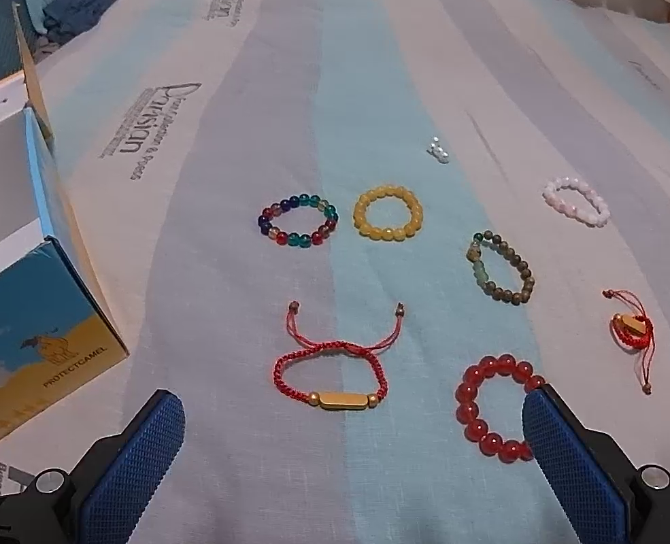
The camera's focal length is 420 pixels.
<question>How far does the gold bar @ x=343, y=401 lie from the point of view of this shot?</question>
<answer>approx. 0.247m</answer>
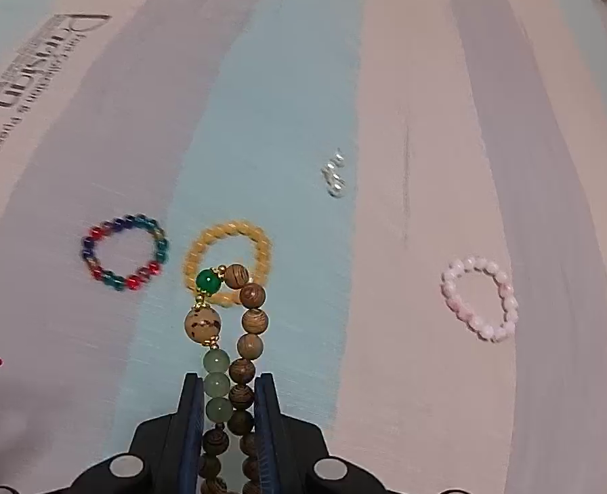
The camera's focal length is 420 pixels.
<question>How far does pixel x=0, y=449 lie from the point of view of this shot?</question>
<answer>approx. 0.204m</answer>
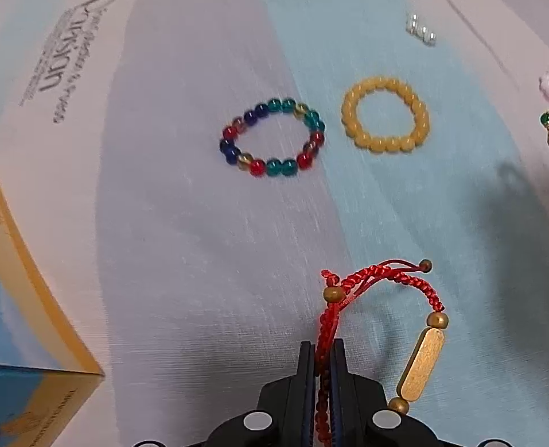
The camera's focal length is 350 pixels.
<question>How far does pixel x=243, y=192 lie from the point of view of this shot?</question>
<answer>approx. 0.209m</answer>
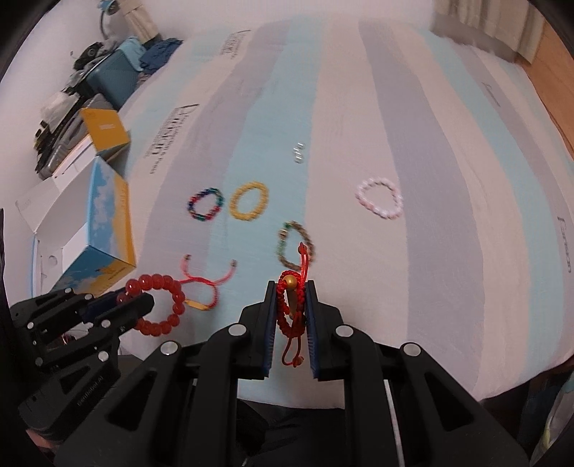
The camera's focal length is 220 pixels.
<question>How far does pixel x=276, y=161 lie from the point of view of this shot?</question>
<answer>approx. 0.369m</answer>
